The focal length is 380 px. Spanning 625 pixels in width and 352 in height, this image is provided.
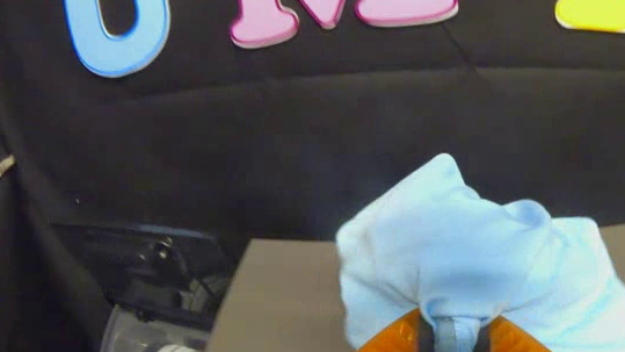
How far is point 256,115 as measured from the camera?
674 millimetres

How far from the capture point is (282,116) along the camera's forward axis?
66.1 cm

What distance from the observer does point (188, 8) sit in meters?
0.57

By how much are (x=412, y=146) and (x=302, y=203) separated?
0.27 m

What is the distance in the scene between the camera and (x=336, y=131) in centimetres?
65.4

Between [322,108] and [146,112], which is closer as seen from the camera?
[322,108]

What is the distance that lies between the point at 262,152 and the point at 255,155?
0.058 ft

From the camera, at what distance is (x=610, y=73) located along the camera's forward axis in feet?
1.47

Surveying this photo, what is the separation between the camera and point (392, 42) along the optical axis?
529mm

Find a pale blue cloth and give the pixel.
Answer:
[473,261]

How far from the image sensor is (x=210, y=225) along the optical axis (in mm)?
904

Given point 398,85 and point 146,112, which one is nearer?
point 398,85

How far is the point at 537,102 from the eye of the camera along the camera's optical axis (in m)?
0.52

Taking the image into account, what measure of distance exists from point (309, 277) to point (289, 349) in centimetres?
7.6

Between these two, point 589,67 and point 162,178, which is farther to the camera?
point 162,178

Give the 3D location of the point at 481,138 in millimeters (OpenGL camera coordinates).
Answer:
(283, 72, -592)

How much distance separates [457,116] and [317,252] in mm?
383

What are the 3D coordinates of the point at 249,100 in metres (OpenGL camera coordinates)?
(-0.117, 0.146, -0.657)
